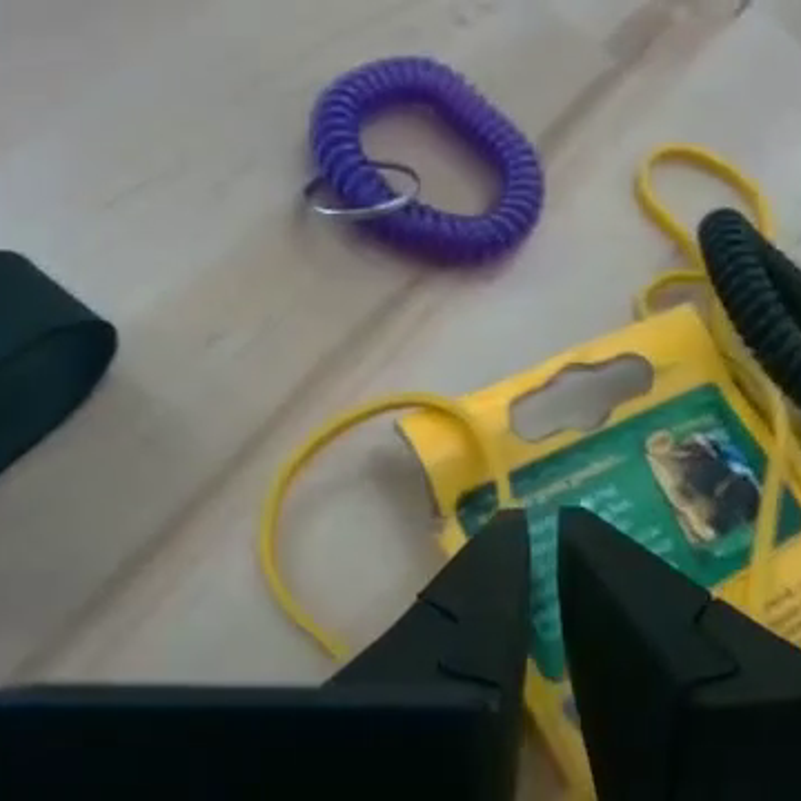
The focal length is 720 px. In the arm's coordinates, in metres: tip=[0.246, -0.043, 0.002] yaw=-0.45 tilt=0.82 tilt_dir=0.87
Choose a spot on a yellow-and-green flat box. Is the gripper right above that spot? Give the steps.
Yellow-and-green flat box: at (675, 501)
Spot straight below the gripper: (507, 562)
Gap right in the image ≈ 0.027 m
Gap up in the image ≈ 0.010 m
Image right, in the arm's axes = (cos(yaw), sin(yaw)) = (cos(-0.45), sin(-0.45)) = (0.900, -0.435)
Image up, in the arm's axes = (-sin(yaw), cos(yaw)) = (0.435, 0.900)
Move = gap right × image right + gap up × image up = 0.027 × (0.900, -0.435) + 0.010 × (0.435, 0.900) = (0.029, -0.003) m
New position = tip + move = (0.246, -0.043) + (0.029, -0.003) = (0.275, -0.046) m
Distance to move = √(0.029² + (-0.003)²) = 0.029 m
Lined up (within 0.02 m)? 0.029 ≥ 0.02, so no
